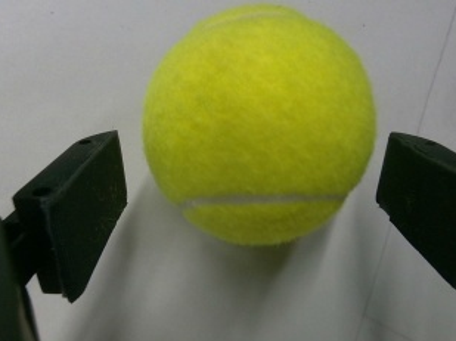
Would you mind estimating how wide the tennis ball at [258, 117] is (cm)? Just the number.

5.9

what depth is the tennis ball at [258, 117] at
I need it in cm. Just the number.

6.7

